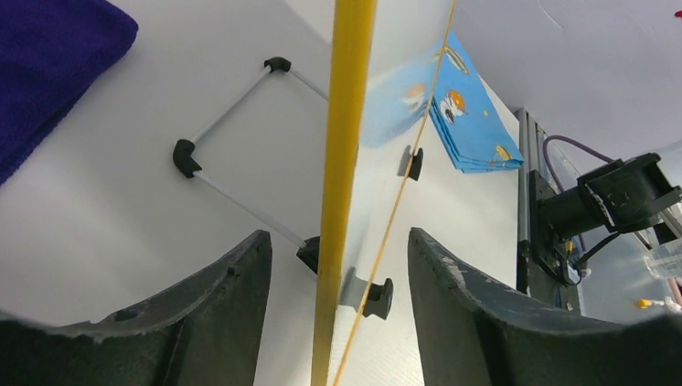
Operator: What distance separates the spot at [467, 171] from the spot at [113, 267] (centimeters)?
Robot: About 41.1 centimetres
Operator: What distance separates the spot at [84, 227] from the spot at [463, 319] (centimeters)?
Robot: About 19.0 centimetres
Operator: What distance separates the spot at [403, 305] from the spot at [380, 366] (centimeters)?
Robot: About 5.5 centimetres
